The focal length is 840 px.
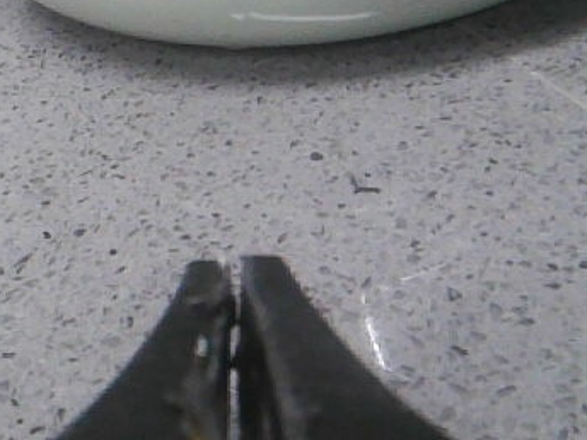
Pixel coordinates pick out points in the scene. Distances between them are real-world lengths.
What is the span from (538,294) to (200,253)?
0.070 metres

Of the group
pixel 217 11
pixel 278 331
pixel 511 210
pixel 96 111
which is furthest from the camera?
pixel 96 111

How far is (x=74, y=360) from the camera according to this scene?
6.71 inches

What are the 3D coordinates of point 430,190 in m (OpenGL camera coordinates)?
(0.031, 0.007, -0.196)

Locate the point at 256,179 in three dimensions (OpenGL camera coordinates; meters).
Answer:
(-0.009, 0.010, -0.205)

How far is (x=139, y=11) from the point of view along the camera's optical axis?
21.7cm

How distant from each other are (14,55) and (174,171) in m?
0.092

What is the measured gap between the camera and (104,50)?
10.25 inches

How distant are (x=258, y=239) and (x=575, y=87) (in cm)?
9.2

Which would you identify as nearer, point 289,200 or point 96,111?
point 289,200

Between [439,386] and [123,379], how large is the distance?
0.088 metres

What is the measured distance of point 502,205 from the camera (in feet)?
0.621

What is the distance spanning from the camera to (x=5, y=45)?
272mm

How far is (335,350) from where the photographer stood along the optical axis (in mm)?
89

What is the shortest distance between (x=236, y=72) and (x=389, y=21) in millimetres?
49

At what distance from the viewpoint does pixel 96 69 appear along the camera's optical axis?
0.253 meters

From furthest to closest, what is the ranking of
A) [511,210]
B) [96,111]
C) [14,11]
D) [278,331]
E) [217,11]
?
[14,11]
[96,111]
[217,11]
[511,210]
[278,331]

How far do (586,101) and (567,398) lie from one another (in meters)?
0.088

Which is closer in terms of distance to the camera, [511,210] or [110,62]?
[511,210]

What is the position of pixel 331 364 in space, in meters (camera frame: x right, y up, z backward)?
(0.004, -0.014, -0.086)

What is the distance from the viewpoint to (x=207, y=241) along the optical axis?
0.627 feet

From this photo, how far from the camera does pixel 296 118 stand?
221 millimetres

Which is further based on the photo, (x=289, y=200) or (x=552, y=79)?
(x=552, y=79)
